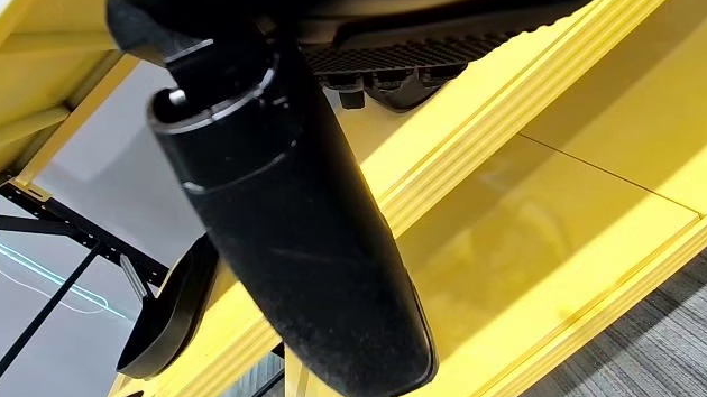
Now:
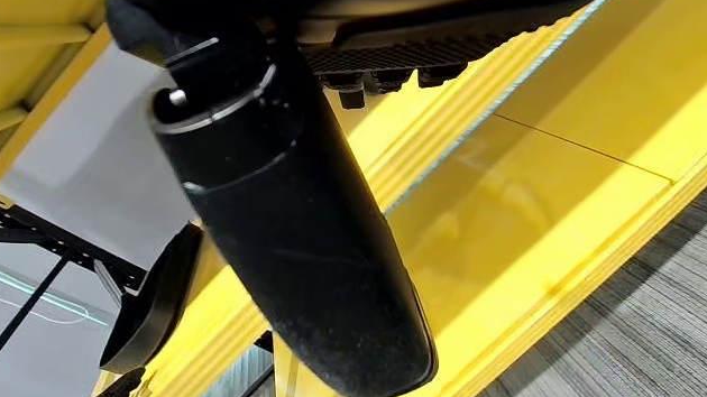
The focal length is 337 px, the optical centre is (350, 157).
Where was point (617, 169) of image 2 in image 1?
[644, 199]
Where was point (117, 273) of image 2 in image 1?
[141, 268]
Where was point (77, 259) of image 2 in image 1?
[105, 253]
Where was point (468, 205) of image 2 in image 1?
[487, 225]
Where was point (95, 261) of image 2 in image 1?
[122, 256]
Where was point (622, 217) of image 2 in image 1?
[647, 248]
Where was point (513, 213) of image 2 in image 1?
[533, 236]
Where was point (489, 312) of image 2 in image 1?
[505, 336]
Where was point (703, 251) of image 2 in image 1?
out of view
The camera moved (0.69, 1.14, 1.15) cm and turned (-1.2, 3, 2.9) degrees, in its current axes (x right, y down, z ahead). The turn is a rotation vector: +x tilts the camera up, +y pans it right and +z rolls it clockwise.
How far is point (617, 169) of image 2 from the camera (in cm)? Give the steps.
Same point in image 1: (644, 199)
Lens distortion: small
Corrected for the turn = (644, 199) rotated by (1.2, -3, -2.9) degrees = (615, 176)
Disparity in y = 176 − 169 = 7 px, too small to triangulate
Depth by eye ≈ 53.6 cm
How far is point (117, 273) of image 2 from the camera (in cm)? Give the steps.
Same point in image 1: (141, 268)
Lens distortion: small
Corrected for the turn = (141, 268) rotated by (1.2, -3, -2.9) degrees = (123, 275)
Disparity in x = 123 − 117 = 6 px, too small to triangulate
Depth by eye ≈ 79.1 cm
